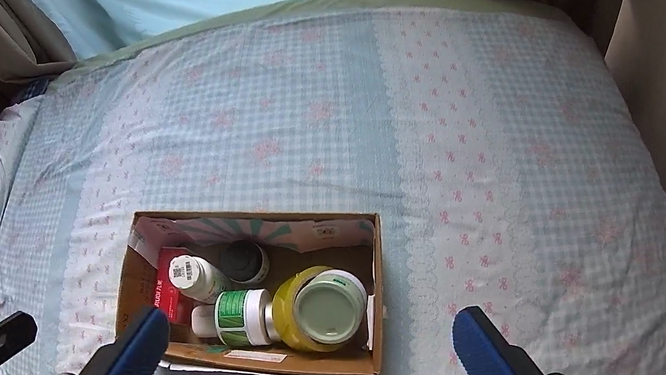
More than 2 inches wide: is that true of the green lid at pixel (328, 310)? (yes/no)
Yes

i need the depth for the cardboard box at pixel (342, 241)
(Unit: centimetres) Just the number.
41.0

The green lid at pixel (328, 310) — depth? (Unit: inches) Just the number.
12.7

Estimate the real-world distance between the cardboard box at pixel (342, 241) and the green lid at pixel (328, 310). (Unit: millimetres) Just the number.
110

